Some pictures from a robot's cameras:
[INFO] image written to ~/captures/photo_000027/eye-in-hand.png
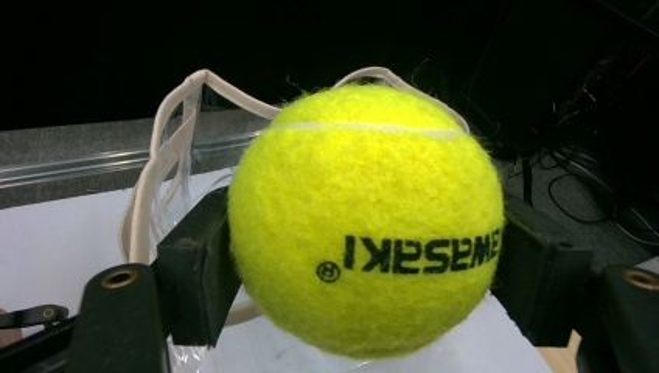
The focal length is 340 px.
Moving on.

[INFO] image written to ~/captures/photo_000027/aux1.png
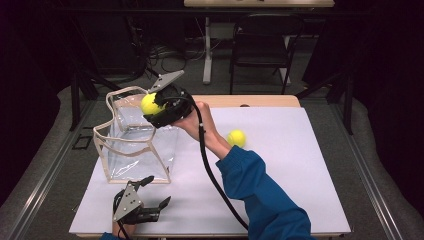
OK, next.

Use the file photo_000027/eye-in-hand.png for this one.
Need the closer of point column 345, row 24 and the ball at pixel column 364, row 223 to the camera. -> ball at pixel column 364, row 223
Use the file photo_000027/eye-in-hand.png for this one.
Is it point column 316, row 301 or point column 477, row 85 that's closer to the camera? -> point column 316, row 301
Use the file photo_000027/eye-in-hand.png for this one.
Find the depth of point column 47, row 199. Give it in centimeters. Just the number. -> 107.7
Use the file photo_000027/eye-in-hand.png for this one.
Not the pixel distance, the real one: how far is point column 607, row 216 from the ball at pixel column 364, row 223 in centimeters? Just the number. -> 179.4
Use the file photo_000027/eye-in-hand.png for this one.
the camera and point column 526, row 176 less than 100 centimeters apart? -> no
